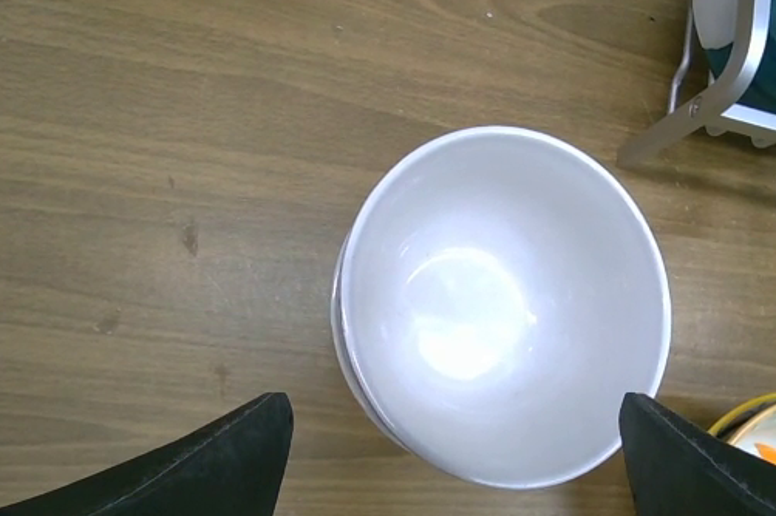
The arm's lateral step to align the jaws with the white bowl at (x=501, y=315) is 15 millimetres right.
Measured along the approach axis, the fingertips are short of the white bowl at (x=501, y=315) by 84 millimetres.
